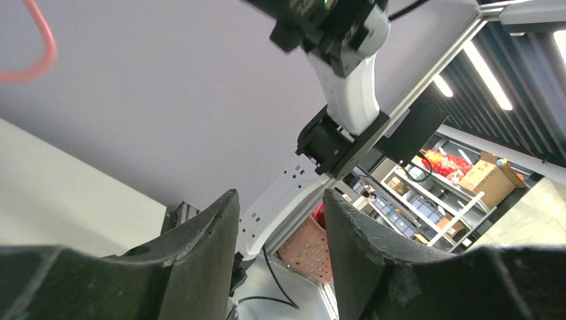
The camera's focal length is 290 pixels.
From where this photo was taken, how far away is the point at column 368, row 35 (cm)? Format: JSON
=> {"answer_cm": 22.7}
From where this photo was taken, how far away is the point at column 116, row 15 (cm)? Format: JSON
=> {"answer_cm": 59.0}
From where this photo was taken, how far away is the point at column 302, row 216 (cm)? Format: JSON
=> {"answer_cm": 85.0}
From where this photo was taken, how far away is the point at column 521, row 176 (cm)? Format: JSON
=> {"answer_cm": 362.4}
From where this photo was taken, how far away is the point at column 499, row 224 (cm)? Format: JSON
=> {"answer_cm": 353.7}
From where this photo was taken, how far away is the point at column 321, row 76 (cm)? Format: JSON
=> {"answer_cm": 31.4}
